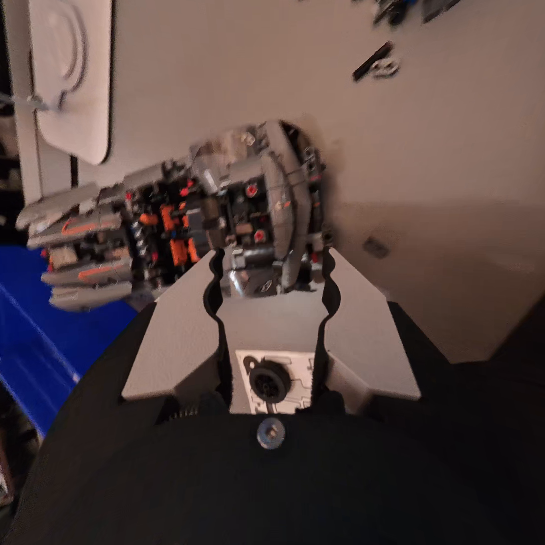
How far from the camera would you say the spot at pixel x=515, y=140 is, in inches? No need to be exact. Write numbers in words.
Five inches
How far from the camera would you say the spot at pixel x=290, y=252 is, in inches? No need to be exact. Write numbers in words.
Six inches
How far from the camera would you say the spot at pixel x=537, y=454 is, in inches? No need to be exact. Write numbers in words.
Five inches
